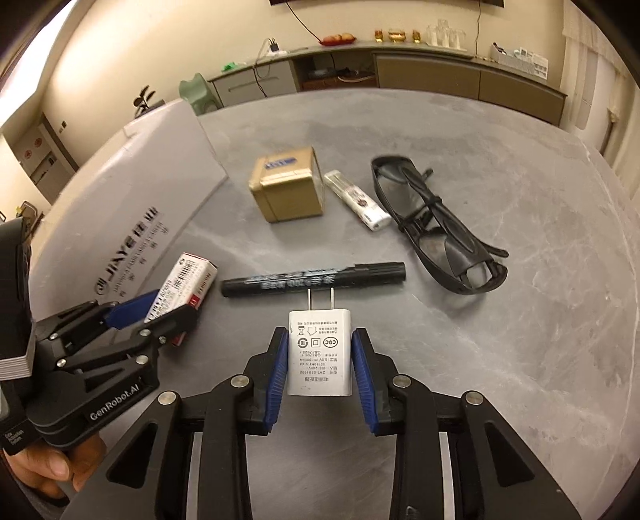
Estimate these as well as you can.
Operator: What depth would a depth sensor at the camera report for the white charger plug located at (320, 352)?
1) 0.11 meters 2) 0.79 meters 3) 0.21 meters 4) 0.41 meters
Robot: 1) 0.11 meters
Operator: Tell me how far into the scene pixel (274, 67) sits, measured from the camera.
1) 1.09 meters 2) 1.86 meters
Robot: 1) 1.09 meters
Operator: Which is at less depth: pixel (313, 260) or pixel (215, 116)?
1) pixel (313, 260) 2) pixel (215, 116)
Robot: 1) pixel (313, 260)
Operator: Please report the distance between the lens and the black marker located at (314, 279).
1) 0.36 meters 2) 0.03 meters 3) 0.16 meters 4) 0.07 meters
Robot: 3) 0.16 meters
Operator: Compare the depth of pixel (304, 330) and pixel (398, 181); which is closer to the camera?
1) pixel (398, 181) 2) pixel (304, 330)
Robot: 2) pixel (304, 330)
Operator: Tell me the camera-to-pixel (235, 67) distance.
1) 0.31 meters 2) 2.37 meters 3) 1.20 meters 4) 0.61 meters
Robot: 3) 1.20 meters
